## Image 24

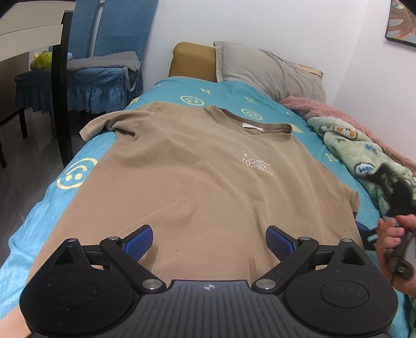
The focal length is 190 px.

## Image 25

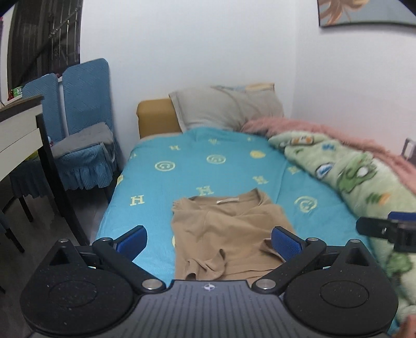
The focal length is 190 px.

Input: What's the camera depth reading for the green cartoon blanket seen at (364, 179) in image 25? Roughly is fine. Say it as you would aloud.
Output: Forty-four centimetres
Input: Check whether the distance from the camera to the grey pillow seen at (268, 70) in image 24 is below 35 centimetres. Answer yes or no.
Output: No
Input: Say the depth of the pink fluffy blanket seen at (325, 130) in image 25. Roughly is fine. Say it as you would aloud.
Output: Seventy-seven centimetres
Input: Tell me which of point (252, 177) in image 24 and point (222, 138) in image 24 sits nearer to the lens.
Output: Point (252, 177) in image 24
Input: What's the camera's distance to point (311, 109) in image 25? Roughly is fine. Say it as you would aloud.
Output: One hundred eight centimetres
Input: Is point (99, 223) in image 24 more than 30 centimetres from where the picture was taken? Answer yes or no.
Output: No
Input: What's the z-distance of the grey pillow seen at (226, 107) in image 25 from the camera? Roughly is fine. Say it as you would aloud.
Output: One hundred one centimetres
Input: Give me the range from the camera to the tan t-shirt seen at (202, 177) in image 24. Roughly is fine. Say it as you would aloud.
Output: Twenty-seven centimetres
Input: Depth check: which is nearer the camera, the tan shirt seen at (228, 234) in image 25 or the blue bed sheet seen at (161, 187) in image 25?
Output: The tan shirt
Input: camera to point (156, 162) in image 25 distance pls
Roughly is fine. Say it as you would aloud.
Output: Seventy-two centimetres
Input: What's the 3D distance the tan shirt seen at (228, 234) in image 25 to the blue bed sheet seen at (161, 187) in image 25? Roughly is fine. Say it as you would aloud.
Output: Twenty-eight centimetres
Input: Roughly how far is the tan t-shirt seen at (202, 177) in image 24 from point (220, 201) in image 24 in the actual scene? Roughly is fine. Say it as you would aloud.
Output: Five centimetres
